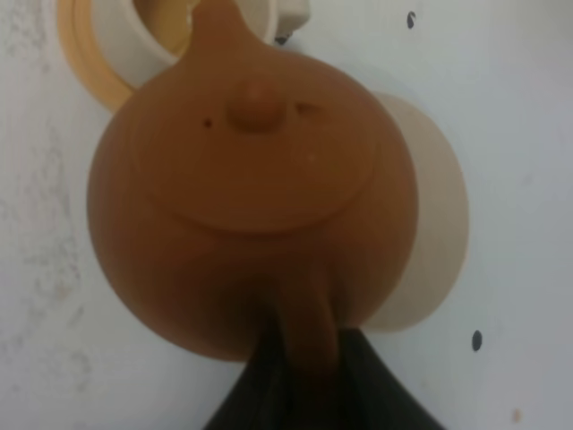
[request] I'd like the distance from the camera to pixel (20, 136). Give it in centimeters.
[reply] About 18.1 centimeters
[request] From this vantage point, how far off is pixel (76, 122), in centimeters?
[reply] About 19.1 centimeters
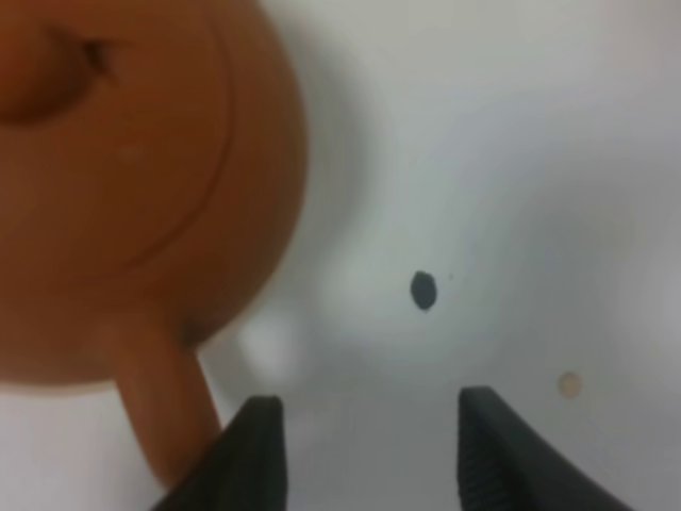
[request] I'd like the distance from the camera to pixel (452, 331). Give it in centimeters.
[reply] About 17.8 centimeters
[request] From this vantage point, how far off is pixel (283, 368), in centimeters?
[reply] About 16.5 centimeters
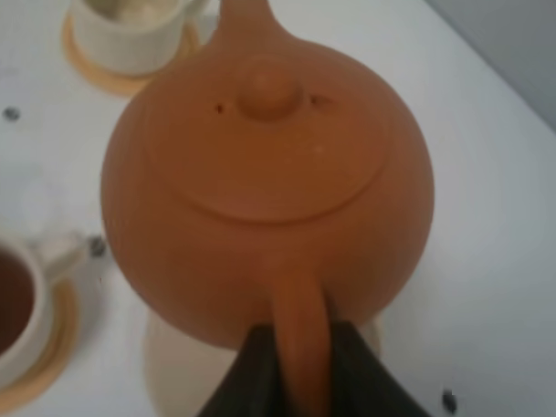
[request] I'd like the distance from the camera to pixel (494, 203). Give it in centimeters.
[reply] About 33.0 centimeters
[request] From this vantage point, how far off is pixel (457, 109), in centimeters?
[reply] About 35.3 centimeters
